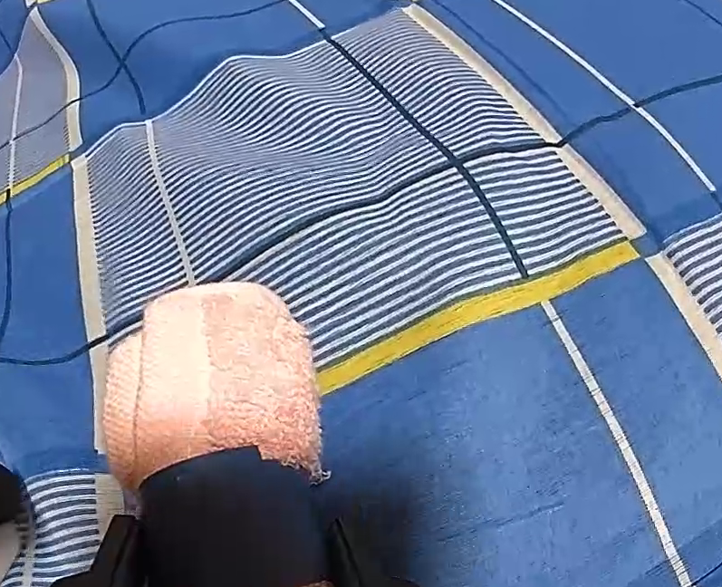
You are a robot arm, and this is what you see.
Q1. For the rolled pink towel near (x=238, y=476) and the spot at (x=51, y=468), which is farther from the camera?
A1. the spot at (x=51, y=468)

Q2. Can you tell how far the spot at (x=29, y=201) is from the camera? Roughly is fine.
A2. 22 centimetres

Q3. Please tell me the depth of the spot at (x=17, y=572) as seen from the camera. Roughly is fine.
A3. 13 centimetres

Q4. Compared with the spot at (x=99, y=210), is the spot at (x=446, y=250) closer to the camera? Reply YES or NO.
A4. YES

Q5. Range to the spot at (x=567, y=529)? Roughly is fine.
A5. 12 centimetres

